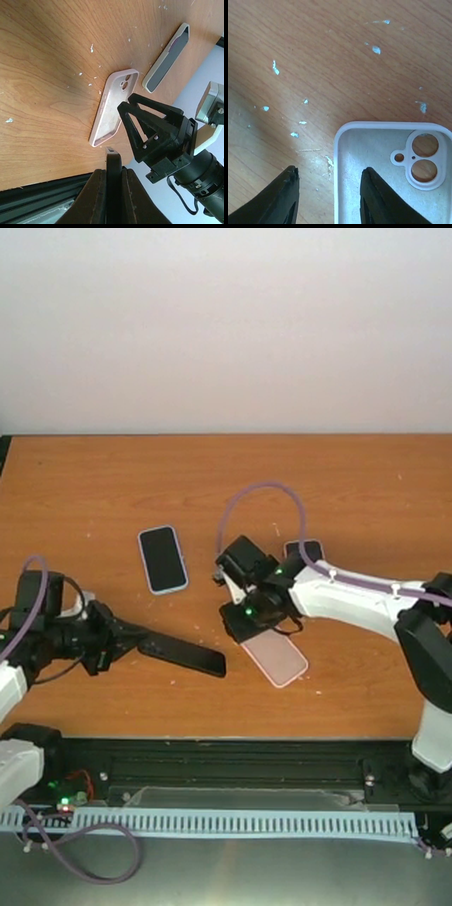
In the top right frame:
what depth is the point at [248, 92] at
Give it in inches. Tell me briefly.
About 5.4 in from the camera.
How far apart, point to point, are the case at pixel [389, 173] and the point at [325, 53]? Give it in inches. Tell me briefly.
Around 3.7 in, point to point.
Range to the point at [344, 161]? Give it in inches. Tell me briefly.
Looks like 5.2 in.
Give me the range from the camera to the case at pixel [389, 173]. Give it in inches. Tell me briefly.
Roughly 5.1 in from the viewpoint.
